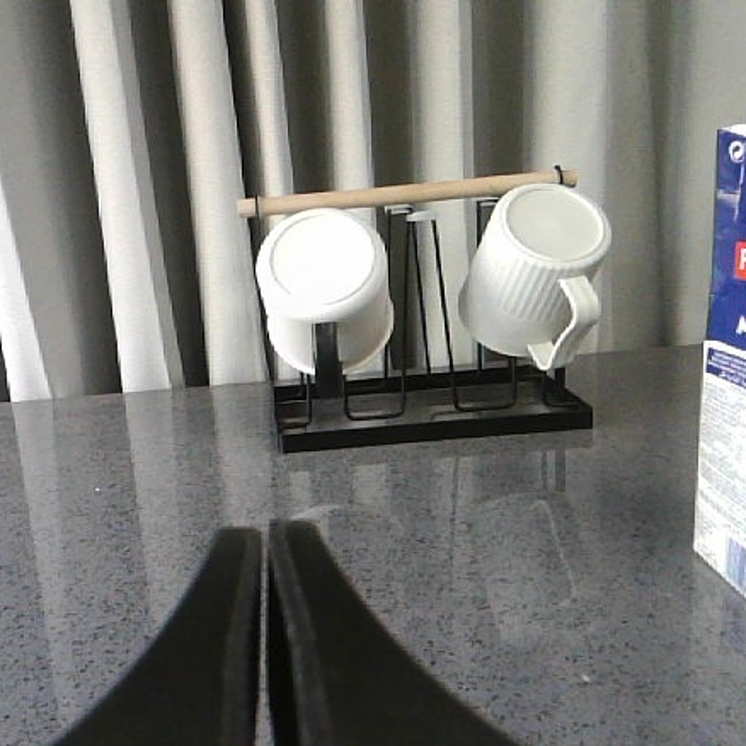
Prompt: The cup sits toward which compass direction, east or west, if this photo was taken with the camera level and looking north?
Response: east

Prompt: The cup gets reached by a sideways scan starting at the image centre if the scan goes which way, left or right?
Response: right

